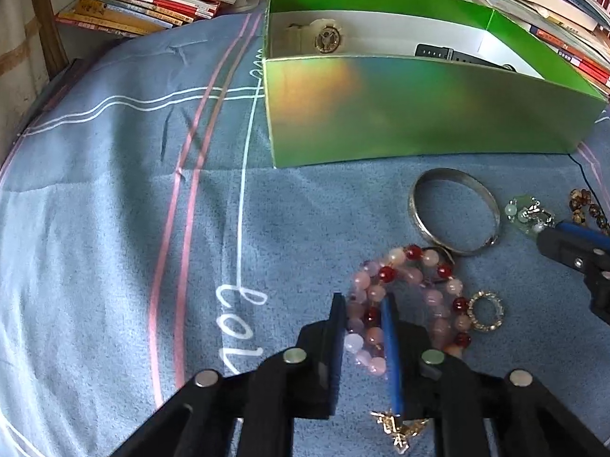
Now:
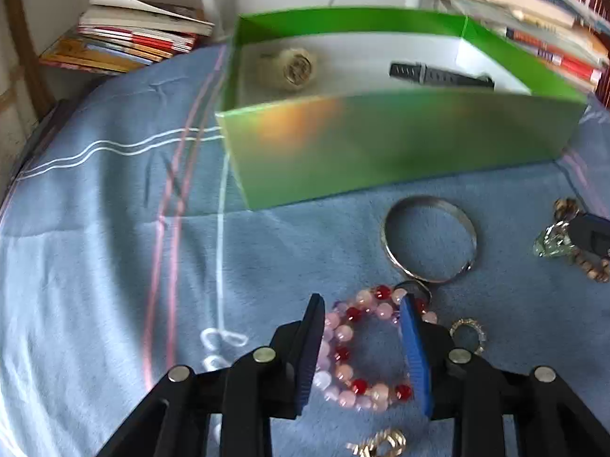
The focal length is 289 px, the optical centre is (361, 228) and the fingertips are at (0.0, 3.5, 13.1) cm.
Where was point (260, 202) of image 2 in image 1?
[287, 160]
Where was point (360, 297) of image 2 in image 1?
[391, 256]
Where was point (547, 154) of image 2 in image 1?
[563, 147]
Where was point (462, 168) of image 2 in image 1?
[484, 149]
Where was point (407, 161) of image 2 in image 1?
[433, 136]
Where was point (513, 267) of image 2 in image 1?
[532, 247]
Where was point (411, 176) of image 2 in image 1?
[438, 150]
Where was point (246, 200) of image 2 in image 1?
[274, 156]
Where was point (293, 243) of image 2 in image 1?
[320, 202]
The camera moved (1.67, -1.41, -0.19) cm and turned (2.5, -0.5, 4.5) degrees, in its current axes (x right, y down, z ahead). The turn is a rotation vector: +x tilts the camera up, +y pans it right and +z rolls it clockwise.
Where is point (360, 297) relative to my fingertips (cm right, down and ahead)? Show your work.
In image 1: (391, 256)
Lens distortion: small
Without the rotation = (391, 256) rotated by (-2.5, 0.5, -4.5) degrees = (396, 266)
Shift in x = 396 - 360 = 36 px
Pixels from centre = 396 - 361 = 35 px
Depth = (focal length * move right - pixels from centre * move ahead) / shift = (289 * 1.67 - 35 * (-0.19)) / 36 = (482.63 - (-6.65)) / 36 = 489.28 / 36 = 13.6 cm
Right of the camera = (x - centre x) * depth / focal length = (360 - 361) * 13.6 / 289 = 0.0 cm
Down from the camera = (y - centre y) * depth / focal length = (297 - 228) * 13.6 / 289 = 3.2 cm
Offset = (right, down, depth) - fingertips = (0.0, 3.2, 13.6) - (0.0, 3.5, 13.1) = (0.0, -0.3, 0.5) cm
Between the fingers? maybe
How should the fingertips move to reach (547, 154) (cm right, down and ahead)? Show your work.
In image 1: (563, 147)
Lens distortion: too large to triangulate
Depth by eye: about 21.8 cm
Right of the camera: about 17.0 cm
Down from the camera: about -6.8 cm
Offset = (right, down, depth) - fingertips = (17.0, -6.8, 21.8) - (0.0, 3.5, 13.1) = (17.0, -10.3, 8.7) cm
Between the fingers? no
